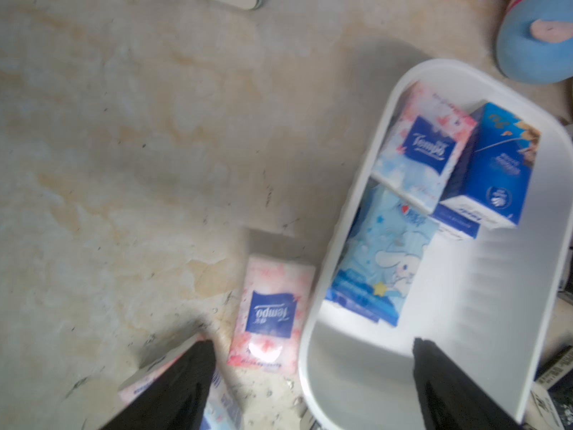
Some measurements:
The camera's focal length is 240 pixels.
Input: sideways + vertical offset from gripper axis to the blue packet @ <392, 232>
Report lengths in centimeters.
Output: right: 4.7 centimetres and up: 0.9 centimetres
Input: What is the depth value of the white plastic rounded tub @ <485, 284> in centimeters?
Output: around 21.9 centimetres
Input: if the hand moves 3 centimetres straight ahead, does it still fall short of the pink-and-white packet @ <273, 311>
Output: yes
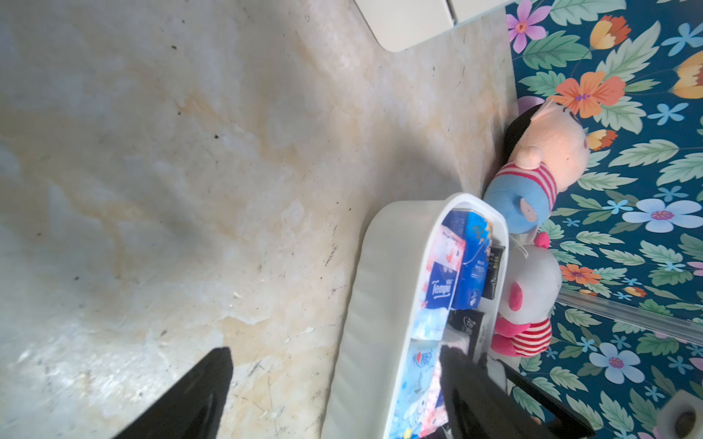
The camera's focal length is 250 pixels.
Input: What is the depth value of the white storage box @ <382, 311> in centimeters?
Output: around 15.8 centimetres
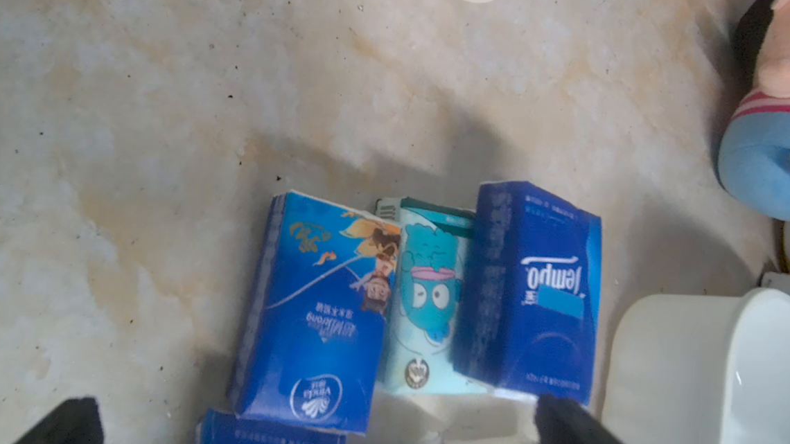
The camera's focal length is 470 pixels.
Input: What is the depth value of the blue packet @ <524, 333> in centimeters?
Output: around 16.9 centimetres
